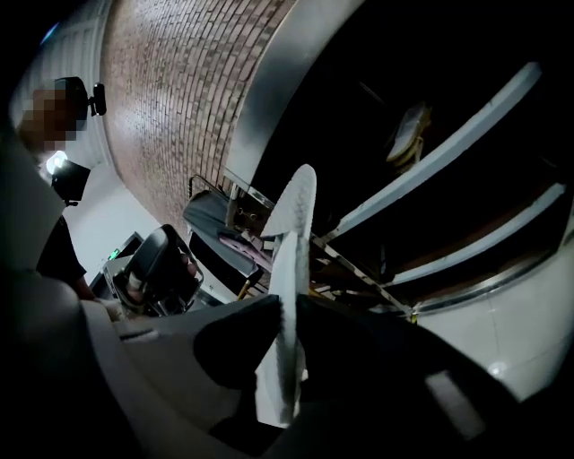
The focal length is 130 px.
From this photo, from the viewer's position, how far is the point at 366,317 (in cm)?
5.9

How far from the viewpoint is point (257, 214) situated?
0.41 meters

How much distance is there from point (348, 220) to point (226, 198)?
67.3 centimetres

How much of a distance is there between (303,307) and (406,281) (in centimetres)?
46.4

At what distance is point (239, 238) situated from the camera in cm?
72.1

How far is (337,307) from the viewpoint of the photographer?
0.07 metres

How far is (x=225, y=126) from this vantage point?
648 millimetres

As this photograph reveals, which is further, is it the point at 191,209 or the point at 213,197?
the point at 213,197

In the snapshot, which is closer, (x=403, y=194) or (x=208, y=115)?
(x=403, y=194)

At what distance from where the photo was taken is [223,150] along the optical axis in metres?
0.76

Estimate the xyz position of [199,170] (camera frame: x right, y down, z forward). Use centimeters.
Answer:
(-73.7, -48.7, 95.3)

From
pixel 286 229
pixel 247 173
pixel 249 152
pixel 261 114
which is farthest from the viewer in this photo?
pixel 247 173

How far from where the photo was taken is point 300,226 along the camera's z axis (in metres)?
0.12

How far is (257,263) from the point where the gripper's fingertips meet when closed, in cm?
58.5

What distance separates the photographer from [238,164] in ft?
0.88

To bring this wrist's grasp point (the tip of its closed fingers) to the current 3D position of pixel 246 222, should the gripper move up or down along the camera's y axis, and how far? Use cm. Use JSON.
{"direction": "up", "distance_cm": 7.6}

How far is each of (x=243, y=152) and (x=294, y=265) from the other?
0.25m

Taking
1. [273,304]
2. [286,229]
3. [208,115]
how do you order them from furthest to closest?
[208,115] → [286,229] → [273,304]

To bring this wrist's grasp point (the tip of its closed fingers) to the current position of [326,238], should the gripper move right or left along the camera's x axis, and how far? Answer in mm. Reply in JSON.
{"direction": "right", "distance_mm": 106}

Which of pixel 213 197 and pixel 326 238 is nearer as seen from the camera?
pixel 326 238

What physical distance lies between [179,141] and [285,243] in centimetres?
133.5

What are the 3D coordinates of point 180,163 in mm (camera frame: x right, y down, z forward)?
(-986, -603, 973)

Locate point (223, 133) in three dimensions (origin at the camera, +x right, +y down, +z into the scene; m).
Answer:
(-0.395, -0.590, 0.678)

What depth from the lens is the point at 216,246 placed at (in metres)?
0.65

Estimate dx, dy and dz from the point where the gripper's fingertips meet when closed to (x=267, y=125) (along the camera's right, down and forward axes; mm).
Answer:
(-28, -227, 85)

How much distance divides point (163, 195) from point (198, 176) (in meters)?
1.47

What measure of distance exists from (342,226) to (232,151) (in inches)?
11.73
